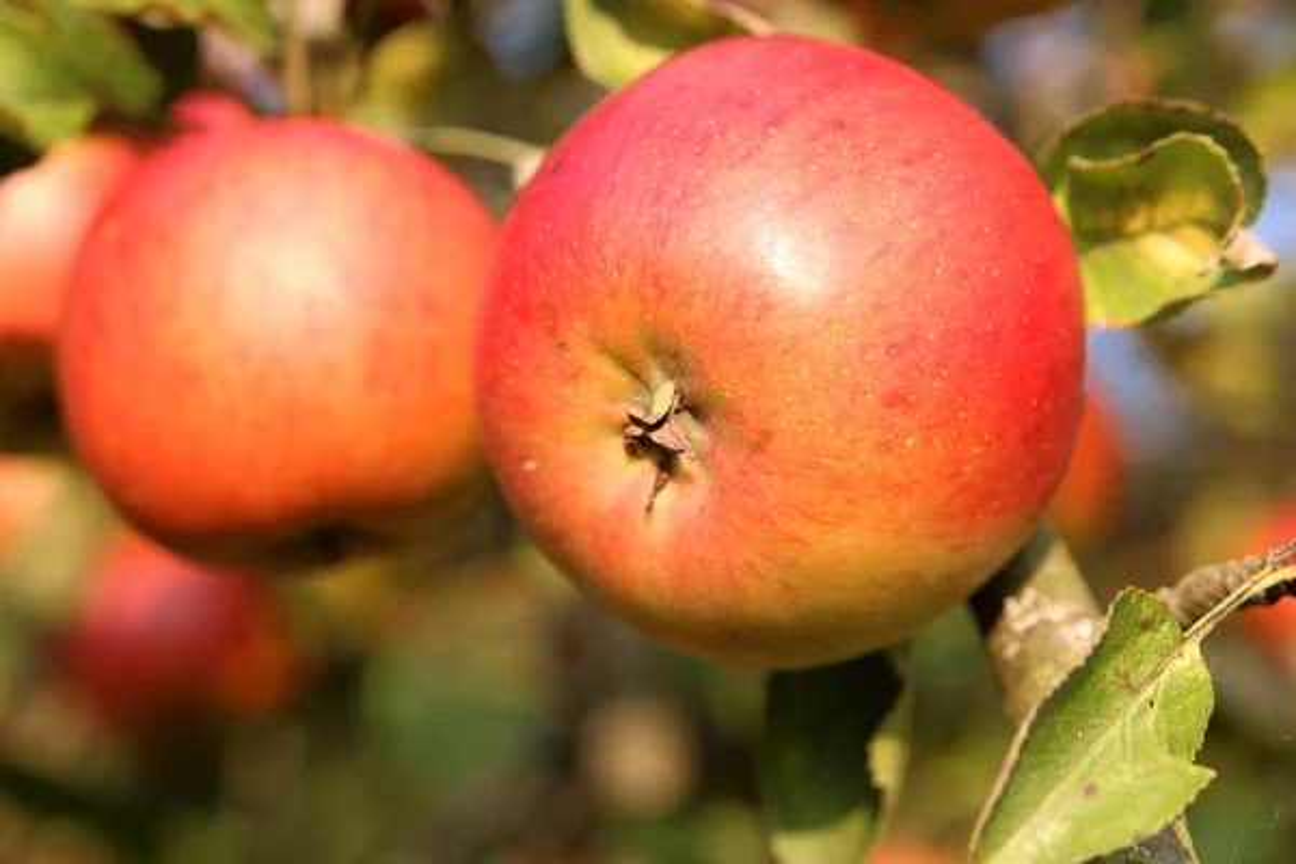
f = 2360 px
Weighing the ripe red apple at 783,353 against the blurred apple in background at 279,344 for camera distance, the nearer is the ripe red apple.
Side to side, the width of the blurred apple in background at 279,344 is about 0.066 m.
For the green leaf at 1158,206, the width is 0.028 m.
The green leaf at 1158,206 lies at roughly 0.319 m from the camera.
